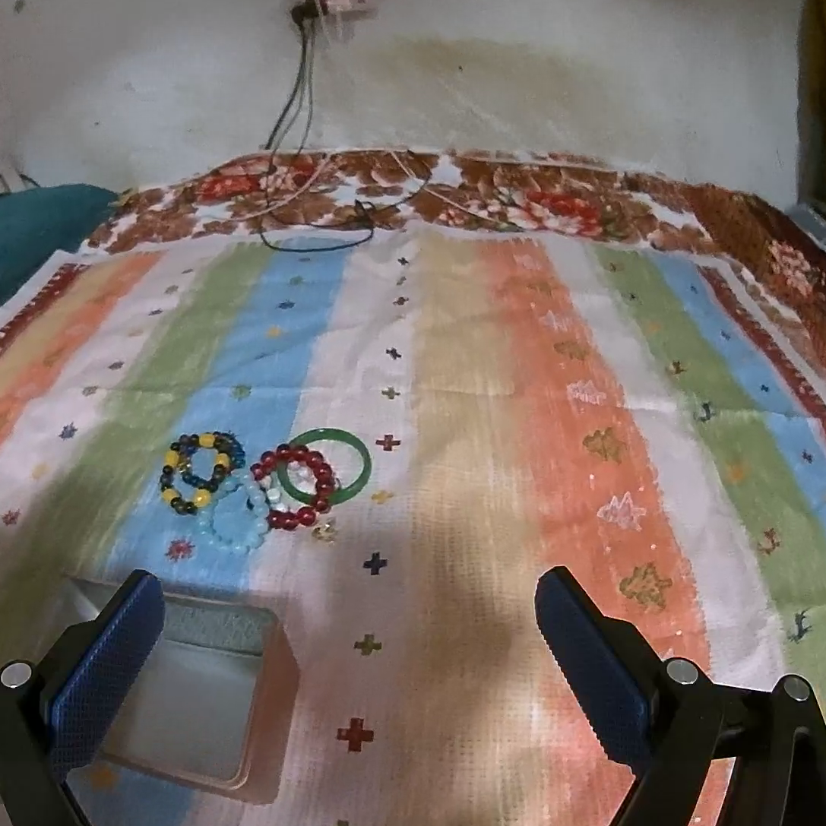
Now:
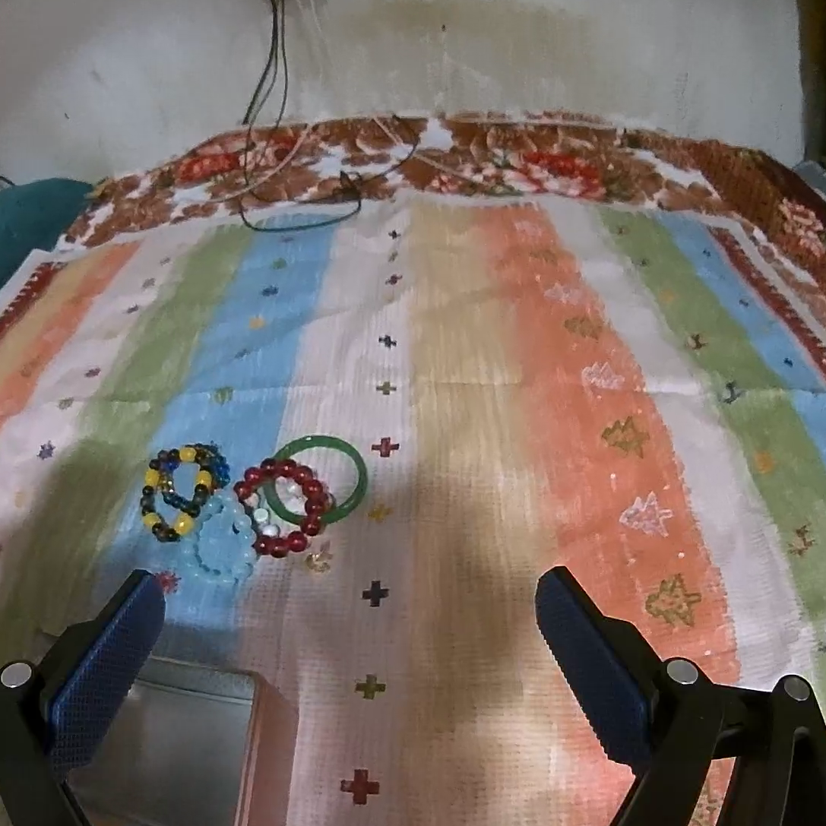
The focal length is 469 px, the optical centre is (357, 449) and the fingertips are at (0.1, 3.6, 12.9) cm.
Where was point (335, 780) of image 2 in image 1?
[332, 727]
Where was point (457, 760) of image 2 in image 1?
[447, 714]
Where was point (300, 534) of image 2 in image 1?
[309, 509]
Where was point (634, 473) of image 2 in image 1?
[611, 475]
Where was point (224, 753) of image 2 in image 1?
[229, 702]
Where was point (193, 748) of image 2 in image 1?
[198, 698]
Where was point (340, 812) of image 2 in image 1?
[336, 759]
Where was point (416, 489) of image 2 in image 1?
[415, 478]
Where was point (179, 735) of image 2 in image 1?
[185, 686]
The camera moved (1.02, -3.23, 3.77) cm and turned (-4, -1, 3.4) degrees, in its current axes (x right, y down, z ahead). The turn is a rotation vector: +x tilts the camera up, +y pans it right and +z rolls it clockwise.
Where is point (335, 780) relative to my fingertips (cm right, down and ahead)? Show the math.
Match in image 1: (332, 727)
Lens distortion: too large to triangulate
Depth by eye ≈ 19.8 cm
Right of the camera ≈ -1.1 cm
Down from the camera ≈ 17.1 cm
From the fingertips = (right, down, depth) - fingertips = (-1.1, 17.1, 19.8) - (0.1, 3.6, 12.9) = (-1.2, 13.5, 6.9) cm
Between the fingers? no
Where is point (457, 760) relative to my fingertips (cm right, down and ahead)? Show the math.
Match in image 1: (447, 714)
Lens distortion: too large to triangulate
Depth by eye ≈ 19.7 cm
Right of the camera ≈ 5.1 cm
Down from the camera ≈ 15.9 cm
From the fingertips = (right, down, depth) - fingertips = (5.1, 15.9, 19.7) - (0.1, 3.6, 12.9) = (5.0, 12.3, 6.8) cm
Between the fingers? no
